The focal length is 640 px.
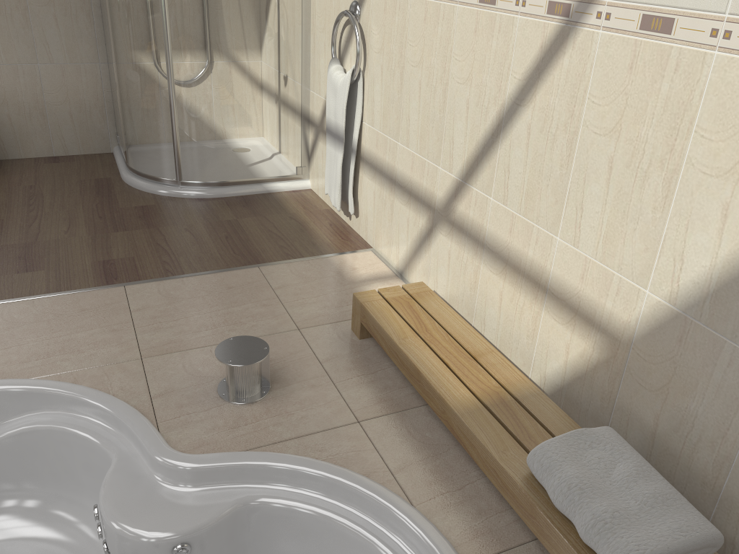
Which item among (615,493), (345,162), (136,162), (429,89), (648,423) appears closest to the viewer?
(615,493)

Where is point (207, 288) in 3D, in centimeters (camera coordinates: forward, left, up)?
(235, 59, -4)

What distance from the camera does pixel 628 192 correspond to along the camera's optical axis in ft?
4.64

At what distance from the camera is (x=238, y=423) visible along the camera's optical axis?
5.58ft

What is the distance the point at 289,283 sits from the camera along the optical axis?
2.42 metres

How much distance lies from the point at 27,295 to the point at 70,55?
1.78m

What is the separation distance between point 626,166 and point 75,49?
10.2 feet

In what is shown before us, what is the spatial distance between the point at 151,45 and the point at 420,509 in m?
2.39

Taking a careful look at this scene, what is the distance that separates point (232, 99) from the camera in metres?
3.03

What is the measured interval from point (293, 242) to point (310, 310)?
587 millimetres

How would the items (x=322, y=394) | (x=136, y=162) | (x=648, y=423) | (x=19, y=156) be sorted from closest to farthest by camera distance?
(x=648, y=423) < (x=322, y=394) < (x=136, y=162) < (x=19, y=156)

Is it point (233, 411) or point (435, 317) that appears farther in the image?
point (435, 317)

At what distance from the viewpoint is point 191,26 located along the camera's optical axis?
2835mm

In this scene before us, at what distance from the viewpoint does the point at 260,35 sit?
2952 mm

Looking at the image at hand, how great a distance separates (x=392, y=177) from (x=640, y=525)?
160cm

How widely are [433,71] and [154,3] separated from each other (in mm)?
1450

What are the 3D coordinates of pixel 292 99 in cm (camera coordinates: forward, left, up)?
(315, 38, 87)

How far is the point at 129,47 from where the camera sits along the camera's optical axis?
2.95 meters

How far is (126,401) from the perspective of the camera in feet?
5.76

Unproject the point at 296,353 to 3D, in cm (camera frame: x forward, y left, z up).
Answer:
(201, 23, -24)

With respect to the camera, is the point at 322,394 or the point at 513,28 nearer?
the point at 513,28

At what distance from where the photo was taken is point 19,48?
332 cm
